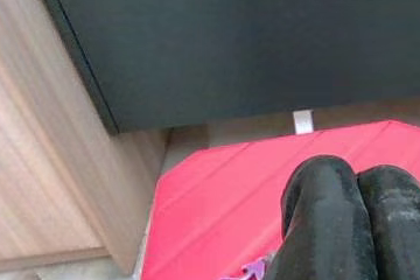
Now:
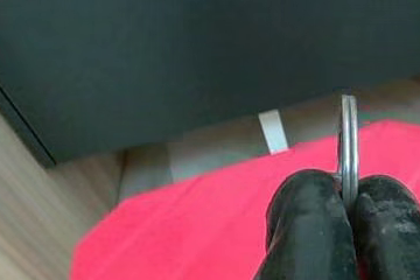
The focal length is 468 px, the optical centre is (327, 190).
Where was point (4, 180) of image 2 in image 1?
[80, 139]
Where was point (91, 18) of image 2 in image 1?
[169, 16]
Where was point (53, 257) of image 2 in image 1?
[107, 209]
